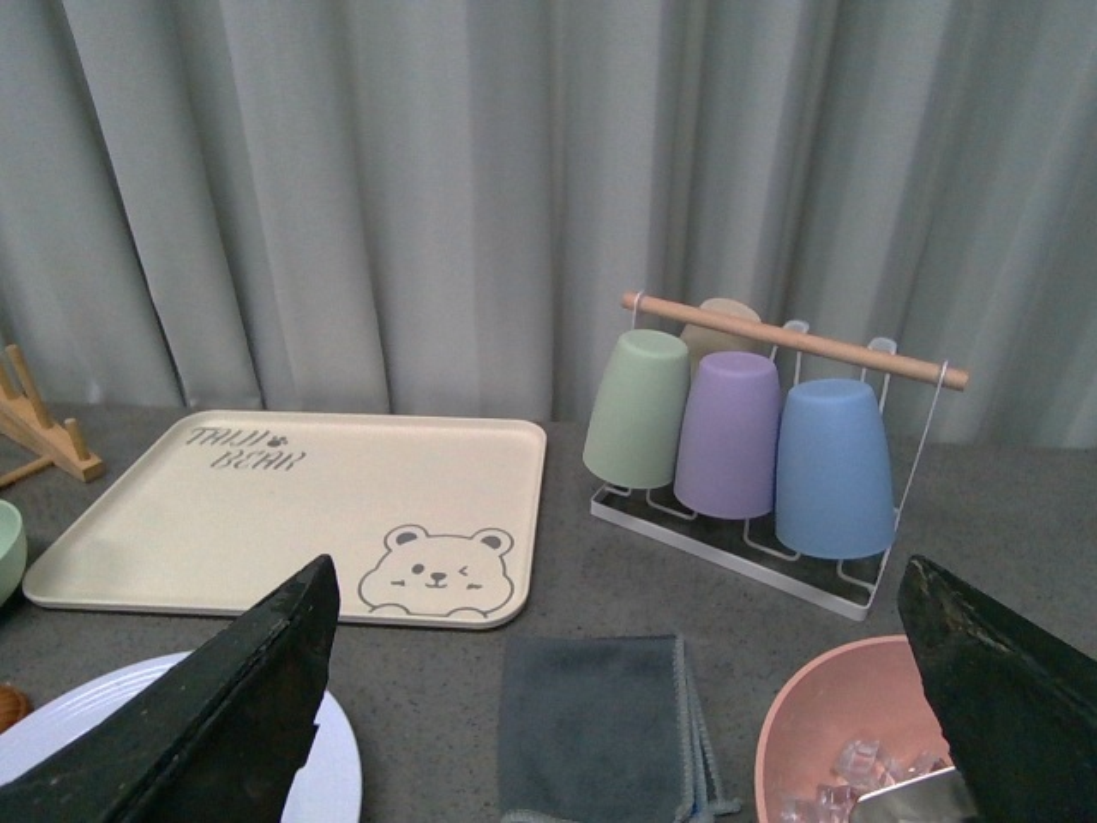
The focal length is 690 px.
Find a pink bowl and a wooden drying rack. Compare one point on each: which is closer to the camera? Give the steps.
Pink bowl: pixel (859, 690), depth ~ 35.4 cm
Wooden drying rack: pixel (953, 378), depth ~ 43.4 cm
Depths: 35.4 < 43.4
Answer: pink bowl
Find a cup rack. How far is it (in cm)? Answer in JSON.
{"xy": [744, 547], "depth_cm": 54.2}
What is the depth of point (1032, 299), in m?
0.641
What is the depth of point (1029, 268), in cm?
61.8
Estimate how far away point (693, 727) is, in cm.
39.9
